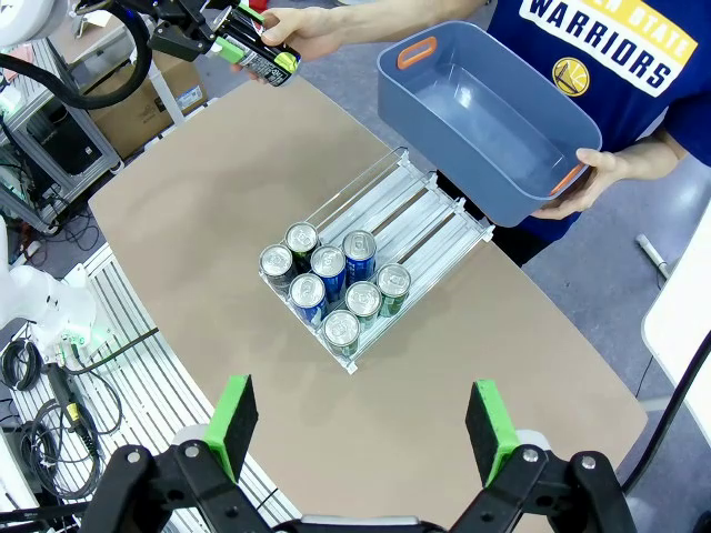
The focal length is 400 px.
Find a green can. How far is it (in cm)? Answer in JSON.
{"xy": [393, 277], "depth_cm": 58.0}
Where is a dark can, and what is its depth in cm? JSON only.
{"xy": [359, 243], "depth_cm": 59.7}
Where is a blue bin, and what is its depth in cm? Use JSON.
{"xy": [464, 100], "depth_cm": 56.4}
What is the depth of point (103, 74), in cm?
154.2
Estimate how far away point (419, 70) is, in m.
0.538
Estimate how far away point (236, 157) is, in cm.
81.8
